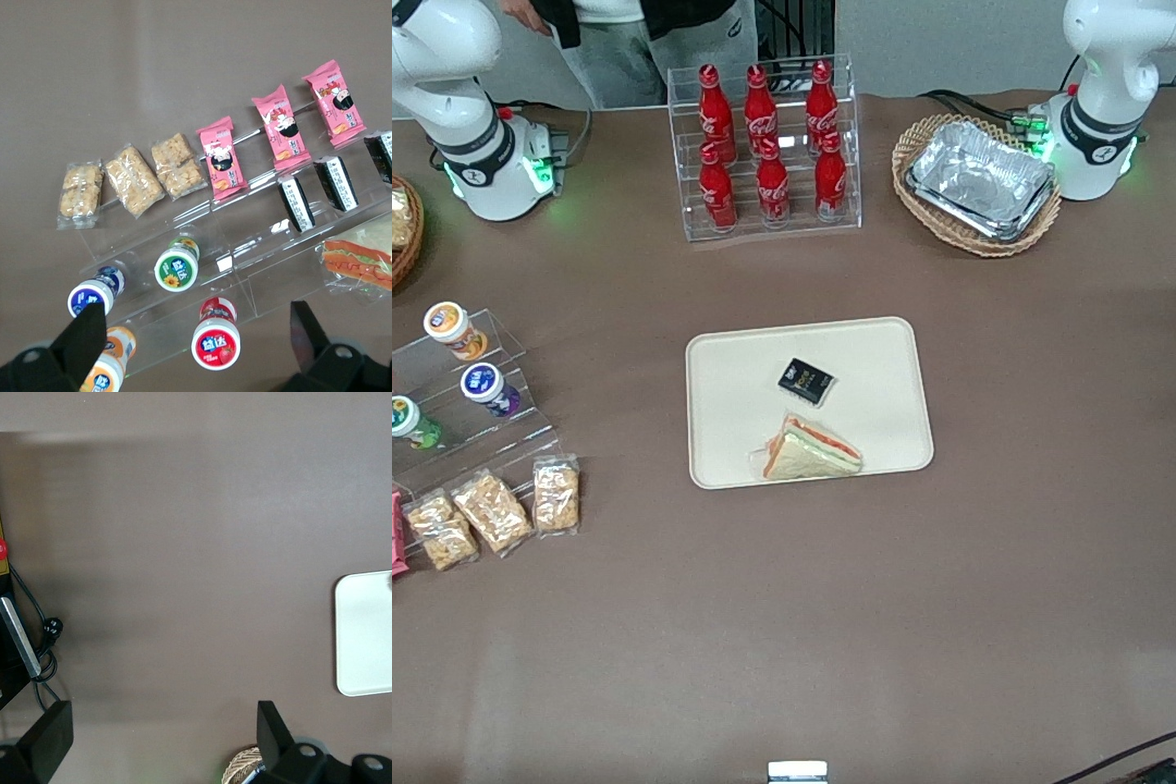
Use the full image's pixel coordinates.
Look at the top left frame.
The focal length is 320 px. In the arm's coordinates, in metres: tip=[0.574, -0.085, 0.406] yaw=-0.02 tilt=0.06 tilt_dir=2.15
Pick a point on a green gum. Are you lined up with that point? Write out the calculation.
Green gum: at (178, 267)
Where the gripper would land: (224, 207)
Offset right in the image ≈ -0.057 m
Offset up in the image ≈ -0.059 m
Image right, in the arm's axes = (cos(yaw), sin(yaw)) = (cos(-0.02), sin(-0.02)) = (1.000, -0.020)
Image up, in the arm's axes = (-sin(yaw), cos(yaw)) = (0.020, 1.000)
Move = offset right × image right + offset up × image up = -0.057 × (1.000, -0.020) + (-0.059) × (0.020, 1.000) = (-0.058, -0.058) m
Target = tip + move = (0.574, -0.085) + (-0.058, -0.058) = (0.516, -0.143) m
Length of the move = √((-0.058)² + (-0.058)²) = 0.082 m
Lined up (within 0.02 m)? 0.082 ≥ 0.02, so no
